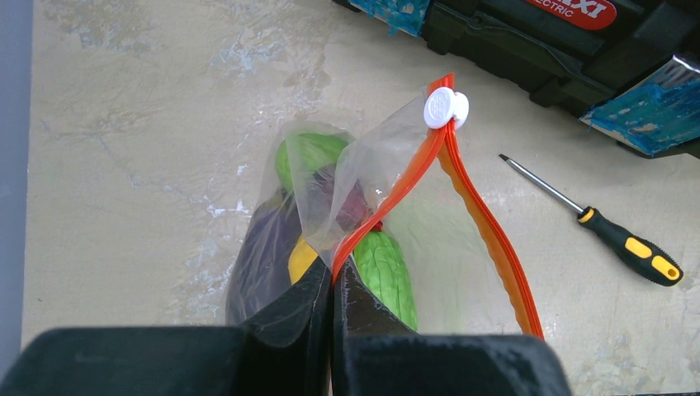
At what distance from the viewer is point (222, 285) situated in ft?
1.14

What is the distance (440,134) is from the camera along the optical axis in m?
0.12

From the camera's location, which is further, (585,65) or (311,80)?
(311,80)

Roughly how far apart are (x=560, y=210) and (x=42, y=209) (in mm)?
520

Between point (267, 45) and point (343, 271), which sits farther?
point (267, 45)

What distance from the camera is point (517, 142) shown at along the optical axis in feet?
1.19

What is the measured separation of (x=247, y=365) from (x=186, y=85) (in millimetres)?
391

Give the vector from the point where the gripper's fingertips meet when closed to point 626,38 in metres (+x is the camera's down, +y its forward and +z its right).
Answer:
(-0.124, 0.069, 0.175)

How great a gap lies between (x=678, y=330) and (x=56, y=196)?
24.93 inches

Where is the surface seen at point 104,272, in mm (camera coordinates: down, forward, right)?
(72, 348, -247)

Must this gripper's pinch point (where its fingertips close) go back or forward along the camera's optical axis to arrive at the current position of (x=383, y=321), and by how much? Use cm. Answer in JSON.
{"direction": "back", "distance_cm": 6.8}

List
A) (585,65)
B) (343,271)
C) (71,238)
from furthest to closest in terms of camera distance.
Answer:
(71,238) → (585,65) → (343,271)

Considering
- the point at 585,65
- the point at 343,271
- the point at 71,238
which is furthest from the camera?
the point at 71,238

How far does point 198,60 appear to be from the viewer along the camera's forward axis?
0.37 meters

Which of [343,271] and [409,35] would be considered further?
[409,35]

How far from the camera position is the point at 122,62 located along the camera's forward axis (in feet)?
1.20

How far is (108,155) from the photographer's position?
35.8 centimetres

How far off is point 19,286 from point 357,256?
34.7cm

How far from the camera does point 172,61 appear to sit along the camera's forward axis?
0.37m

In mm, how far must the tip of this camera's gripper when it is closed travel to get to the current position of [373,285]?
104

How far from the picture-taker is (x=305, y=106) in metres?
0.36

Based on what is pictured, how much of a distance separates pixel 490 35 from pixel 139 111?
0.34 m

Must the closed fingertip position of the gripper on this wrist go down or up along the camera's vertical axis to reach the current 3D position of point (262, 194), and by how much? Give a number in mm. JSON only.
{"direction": "up", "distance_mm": 30}

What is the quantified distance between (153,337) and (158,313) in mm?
371

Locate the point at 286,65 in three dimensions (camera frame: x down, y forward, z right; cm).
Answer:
(-13.9, 36.8, -7.1)

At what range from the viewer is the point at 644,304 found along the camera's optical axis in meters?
0.35

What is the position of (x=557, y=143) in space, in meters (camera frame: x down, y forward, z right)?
(-0.058, 0.362, 0.208)
